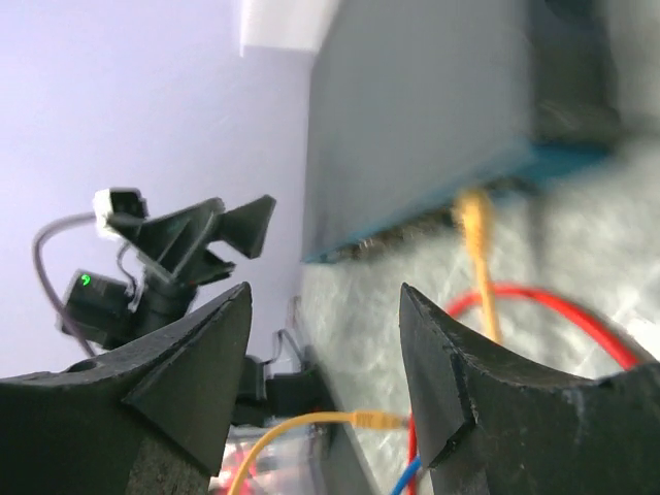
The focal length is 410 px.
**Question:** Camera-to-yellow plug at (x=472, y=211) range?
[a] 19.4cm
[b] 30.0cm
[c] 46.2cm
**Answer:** [a]

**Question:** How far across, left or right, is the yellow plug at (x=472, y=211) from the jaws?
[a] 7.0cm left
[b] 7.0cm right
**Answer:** [b]

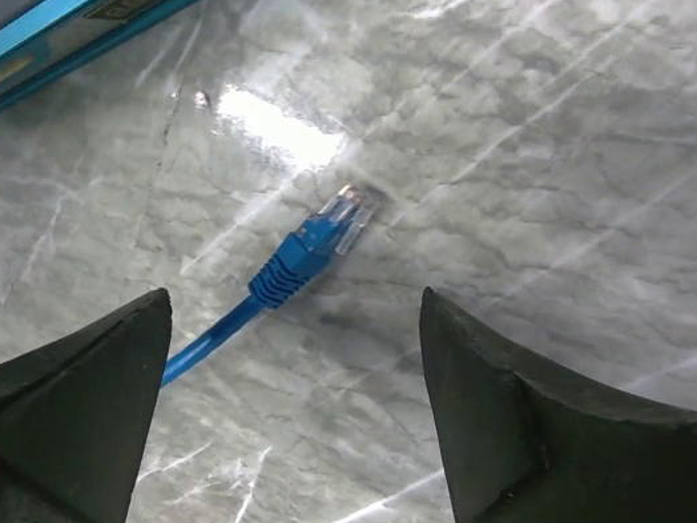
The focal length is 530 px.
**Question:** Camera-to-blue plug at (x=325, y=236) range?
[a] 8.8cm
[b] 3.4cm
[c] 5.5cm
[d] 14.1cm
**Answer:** [d]

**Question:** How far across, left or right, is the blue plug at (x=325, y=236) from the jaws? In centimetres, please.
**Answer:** 0.9cm right

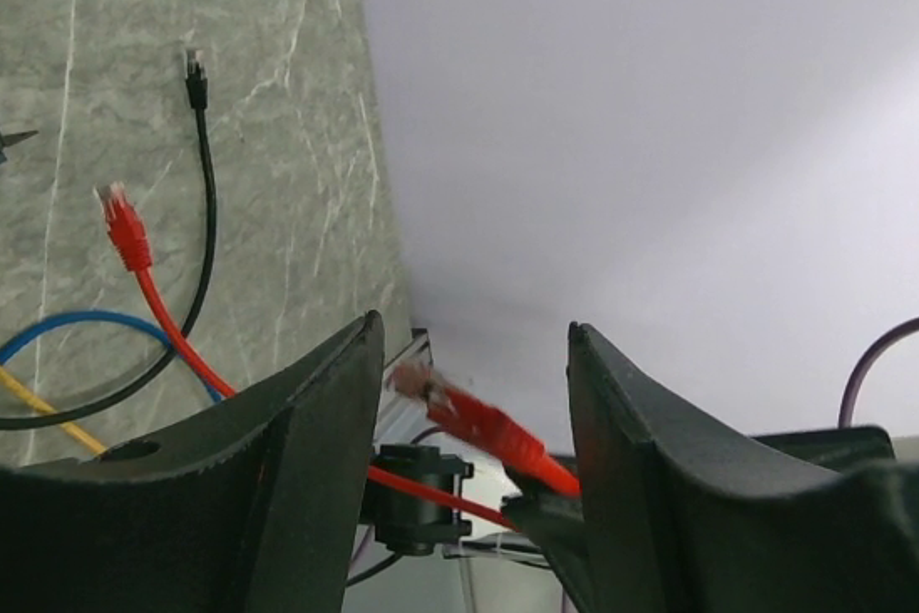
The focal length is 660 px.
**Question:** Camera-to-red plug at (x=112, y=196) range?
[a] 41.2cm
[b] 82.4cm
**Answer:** [a]

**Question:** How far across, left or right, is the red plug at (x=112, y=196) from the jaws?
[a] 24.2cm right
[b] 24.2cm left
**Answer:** [b]

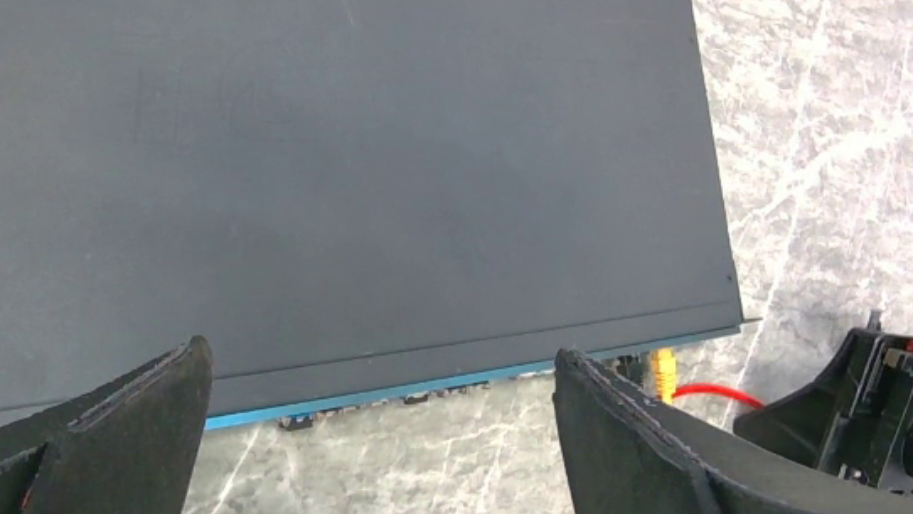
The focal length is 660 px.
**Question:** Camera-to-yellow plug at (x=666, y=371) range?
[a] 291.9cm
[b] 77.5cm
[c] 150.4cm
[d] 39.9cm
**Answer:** [d]

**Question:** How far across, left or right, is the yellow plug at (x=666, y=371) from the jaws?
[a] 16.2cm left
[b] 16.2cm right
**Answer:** [b]

